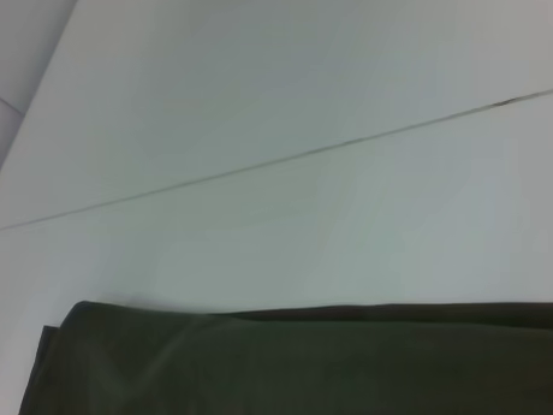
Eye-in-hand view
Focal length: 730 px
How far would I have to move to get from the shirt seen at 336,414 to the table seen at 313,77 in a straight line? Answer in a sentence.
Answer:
The shirt seen at 336,414 and the table seen at 313,77 sit about 29 cm from each other.
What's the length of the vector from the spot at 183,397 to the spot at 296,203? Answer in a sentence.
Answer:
The vector from the spot at 183,397 to the spot at 296,203 has a length of 16 cm.
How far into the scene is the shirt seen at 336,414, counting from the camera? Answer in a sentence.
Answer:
The camera depth at the shirt seen at 336,414 is 40 cm.
